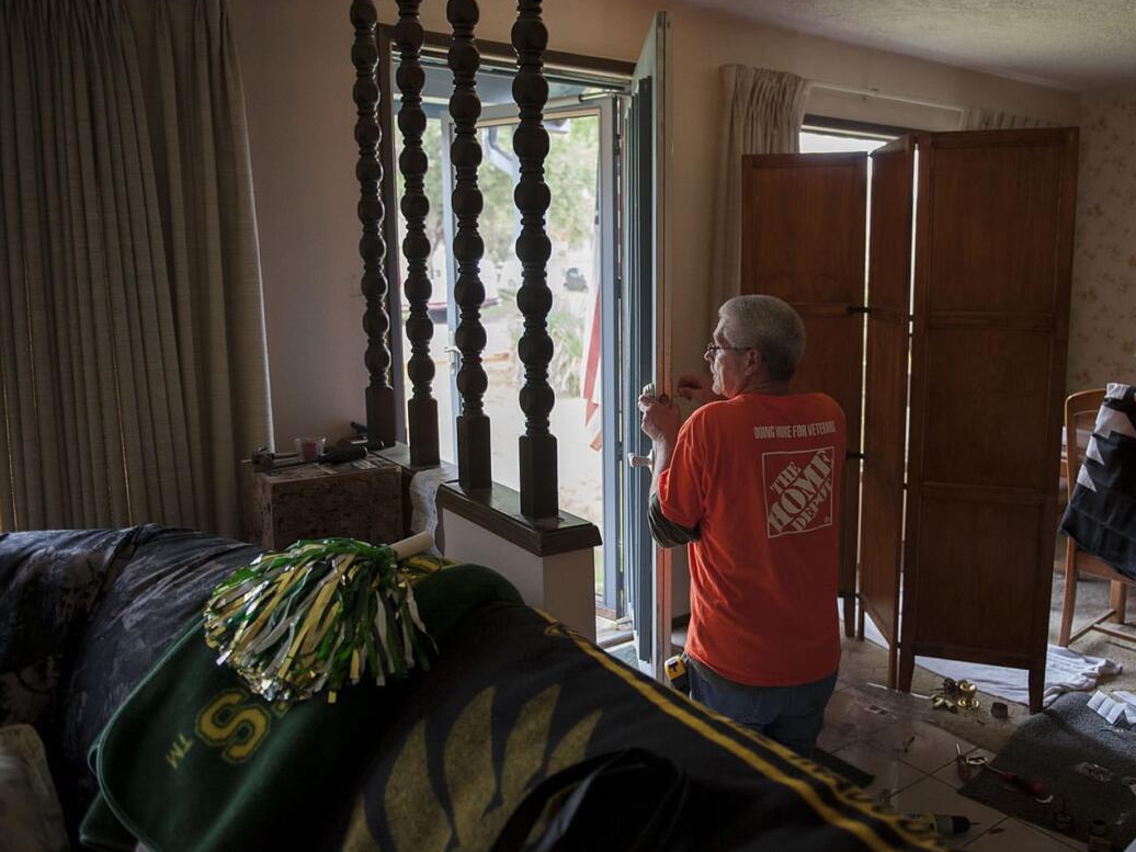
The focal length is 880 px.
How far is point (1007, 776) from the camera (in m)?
2.587
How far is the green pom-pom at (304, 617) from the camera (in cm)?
112.5
